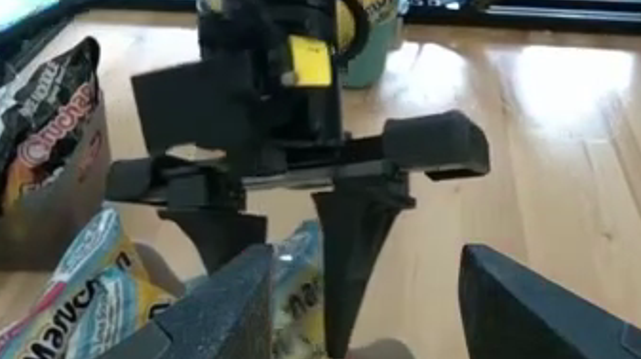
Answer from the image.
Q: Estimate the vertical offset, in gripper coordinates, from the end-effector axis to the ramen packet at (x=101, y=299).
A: 4.6 inches down.
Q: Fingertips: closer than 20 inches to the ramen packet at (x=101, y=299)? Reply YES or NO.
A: YES.
